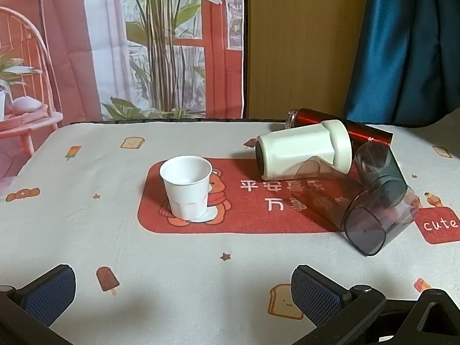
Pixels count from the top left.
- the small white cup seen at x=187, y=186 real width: 0.055 m
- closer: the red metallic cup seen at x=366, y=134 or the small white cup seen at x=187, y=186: the small white cup
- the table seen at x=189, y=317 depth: 0.321 m
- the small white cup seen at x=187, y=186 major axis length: 0.087 m
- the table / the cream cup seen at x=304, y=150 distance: 0.280 m
